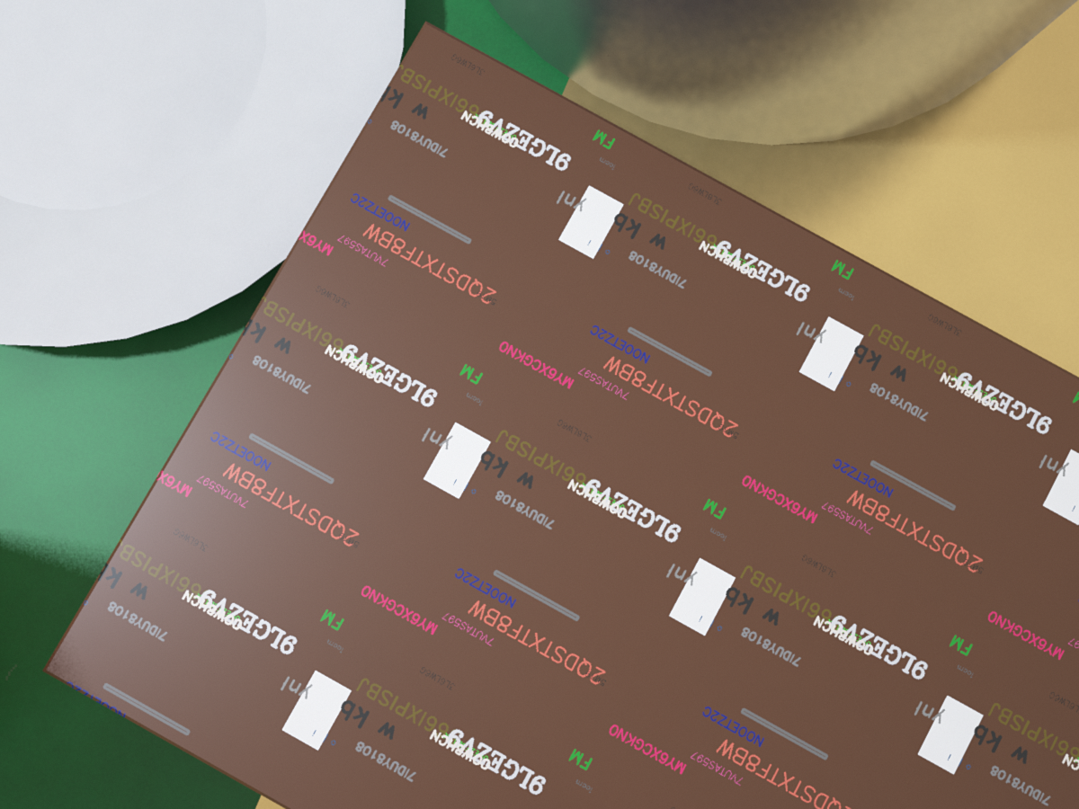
Input: Let me know the depth of the spot at pixel (129, 470).
(1) 24.1 inches
(2) 34.3 inches
(3) 11.9 inches
(4) 17.0 inches
Output: 3
Input: Tell me the distance from the viewpoint to the spot at pixel (590, 37).
(1) 11.0 inches
(2) 6.5 inches
Output: 1
Input: How far back from the lens is the spot at pixel (21, 117)?
(1) 1.6 inches
(2) 12.1 inches
(3) 6.2 inches
(4) 3.2 inches
Output: 2
Input: The spot at pixel (468, 130): less than 5 inches from camera?
(1) No
(2) Yes
Output: 1
Input: please estimate depth for the spot at pixel (245, 45)
(1) 12.2 inches
(2) 6.8 inches
Output: 1
Input: The spot at pixel (763, 707) is how far from the camera?
(1) 9.5 inches
(2) 17.3 inches
Output: 1
Input: Need depth of the spot at pixel (131, 576) from the camera.
(1) 19.9 inches
(2) 9.5 inches
(3) 41.9 inches
Output: 2
